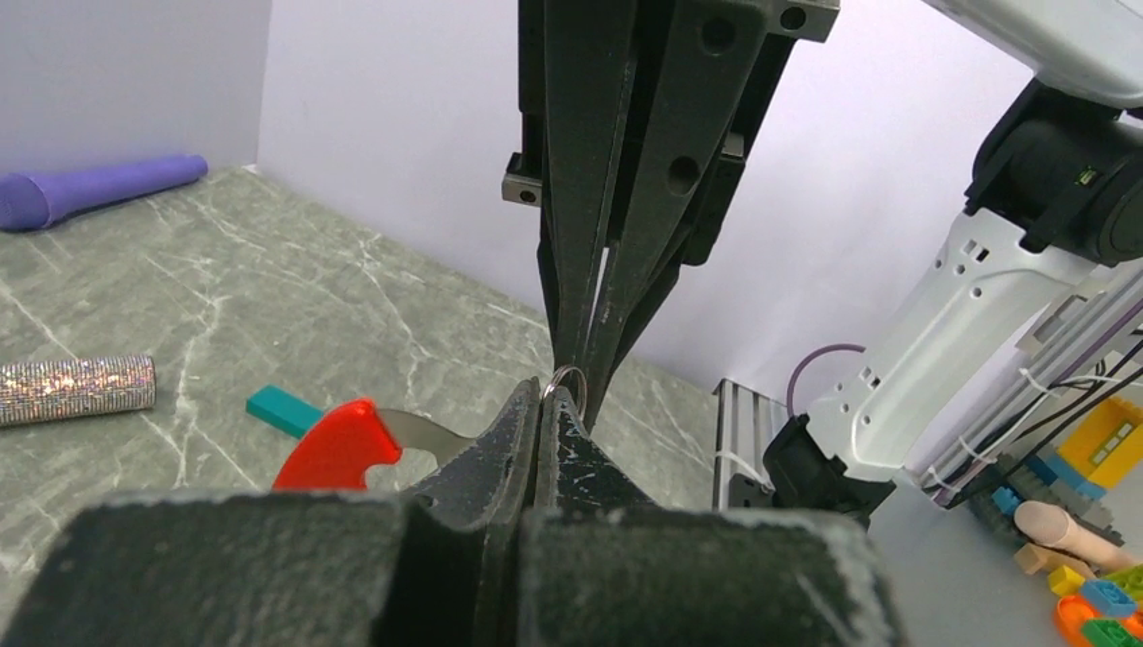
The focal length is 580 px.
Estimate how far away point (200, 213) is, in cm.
64.8
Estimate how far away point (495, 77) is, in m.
0.685
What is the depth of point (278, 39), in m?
0.723
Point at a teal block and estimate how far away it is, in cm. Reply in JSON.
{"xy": [275, 407], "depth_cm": 45.1}
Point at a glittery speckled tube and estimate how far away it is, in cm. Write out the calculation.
Pixel: (105, 384)
Edges: (73, 360), (79, 415)
Size in pixels = √((79 − 73)² + (415 − 360)²) = 55 px
Real size ≈ 3.7 cm
Distance from the camera = focal length × real size ÷ size in pixels = 580 × 3.7 ÷ 55 = 39.0 cm
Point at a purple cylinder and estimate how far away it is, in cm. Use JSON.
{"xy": [41, 196], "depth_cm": 51.4}
